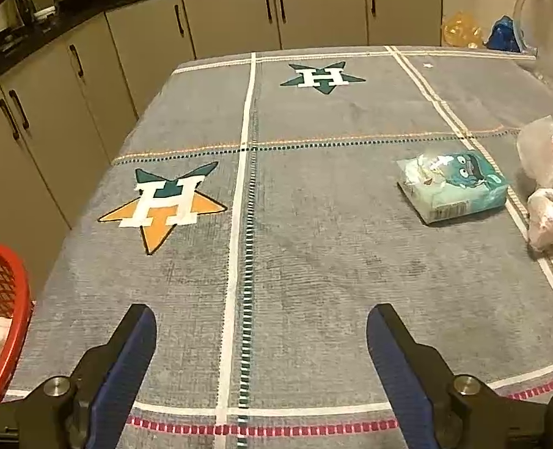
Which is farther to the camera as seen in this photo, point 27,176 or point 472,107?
point 27,176

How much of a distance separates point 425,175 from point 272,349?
16.0cm

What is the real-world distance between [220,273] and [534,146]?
0.800 feet

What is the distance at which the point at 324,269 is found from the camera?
0.744 ft

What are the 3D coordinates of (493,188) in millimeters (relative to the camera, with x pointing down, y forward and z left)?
(-25, 240, -158)

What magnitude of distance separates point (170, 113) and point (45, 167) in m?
0.845

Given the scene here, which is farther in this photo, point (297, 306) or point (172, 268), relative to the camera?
point (172, 268)

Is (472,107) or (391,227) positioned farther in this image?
(472,107)

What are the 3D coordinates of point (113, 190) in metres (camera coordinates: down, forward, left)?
(-0.029, 0.305, 0.142)

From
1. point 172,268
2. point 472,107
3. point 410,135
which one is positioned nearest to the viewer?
point 172,268

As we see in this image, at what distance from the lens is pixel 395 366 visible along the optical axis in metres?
0.091

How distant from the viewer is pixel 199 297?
0.218 m

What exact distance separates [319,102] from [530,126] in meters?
0.227

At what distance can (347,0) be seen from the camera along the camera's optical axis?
4.245ft

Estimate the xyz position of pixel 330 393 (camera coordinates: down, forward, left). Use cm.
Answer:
(8.2, 16.9, -2.7)

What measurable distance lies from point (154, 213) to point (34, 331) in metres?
0.128

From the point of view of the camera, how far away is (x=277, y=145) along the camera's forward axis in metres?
0.336

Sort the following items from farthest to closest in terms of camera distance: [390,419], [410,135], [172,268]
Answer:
[410,135], [172,268], [390,419]

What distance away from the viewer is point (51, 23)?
106.0 centimetres

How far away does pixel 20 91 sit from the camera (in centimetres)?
85.7

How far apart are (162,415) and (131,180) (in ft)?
0.703

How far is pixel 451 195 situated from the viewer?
23.7 centimetres

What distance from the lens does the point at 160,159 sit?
1.106ft
